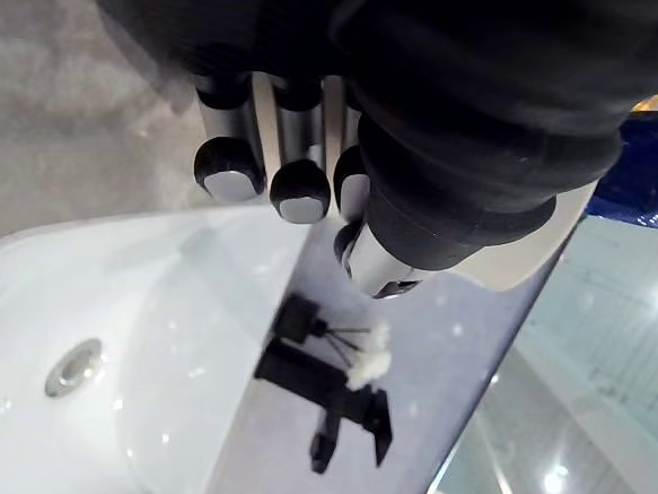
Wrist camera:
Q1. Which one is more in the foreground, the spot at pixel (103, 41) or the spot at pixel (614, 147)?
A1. The spot at pixel (614, 147).

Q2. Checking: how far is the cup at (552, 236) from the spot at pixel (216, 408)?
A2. Approx. 0.372 metres.

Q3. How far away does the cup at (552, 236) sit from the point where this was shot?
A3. Approx. 0.147 metres.

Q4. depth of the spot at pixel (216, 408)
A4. Approx. 0.379 metres.

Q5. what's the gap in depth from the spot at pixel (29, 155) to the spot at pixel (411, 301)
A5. Approx. 0.310 metres.

